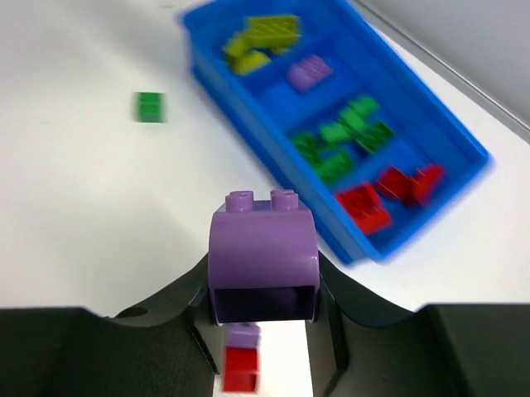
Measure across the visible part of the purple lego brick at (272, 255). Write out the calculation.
True span: about 3.3 cm
Endpoints: (209, 258), (317, 253)
Span in pixels = sqrt((317 - 209)^2 + (258 - 253)^2) = 108 px
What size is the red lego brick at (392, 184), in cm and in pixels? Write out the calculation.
True span: about 4.1 cm
Endpoints: (379, 175), (406, 194)
Span in pixels = sqrt((406 - 379)^2 + (194 - 175)^2) = 33 px
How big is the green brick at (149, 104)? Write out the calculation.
True span: about 3.5 cm
Endpoints: (149, 93), (149, 121)
Span in pixels = 121 - 93 = 28 px
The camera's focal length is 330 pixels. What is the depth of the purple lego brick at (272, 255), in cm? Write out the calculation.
Distance from the camera = focal length * true span / span in pixels = 330 * 3.3 / 108 = 10.1 cm
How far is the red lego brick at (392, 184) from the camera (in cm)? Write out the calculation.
Distance from the camera = focal length * true span / span in pixels = 330 * 4.1 / 33 = 41.0 cm
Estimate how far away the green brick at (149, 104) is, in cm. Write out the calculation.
Distance from the camera = focal length * true span / span in pixels = 330 * 3.5 / 28 = 41.2 cm
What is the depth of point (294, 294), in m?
0.100
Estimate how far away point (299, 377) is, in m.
0.344
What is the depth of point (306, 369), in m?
0.347
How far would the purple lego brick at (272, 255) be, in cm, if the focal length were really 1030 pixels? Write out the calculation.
Distance from the camera = focal length * true span / span in pixels = 1030 * 3.3 / 108 = 31.5 cm
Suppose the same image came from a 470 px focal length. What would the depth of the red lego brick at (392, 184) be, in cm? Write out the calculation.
Distance from the camera = focal length * true span / span in pixels = 470 * 4.1 / 33 = 58.4 cm
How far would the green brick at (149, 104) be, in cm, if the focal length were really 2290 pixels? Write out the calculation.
Distance from the camera = focal length * true span / span in pixels = 2290 * 3.5 / 28 = 286.2 cm
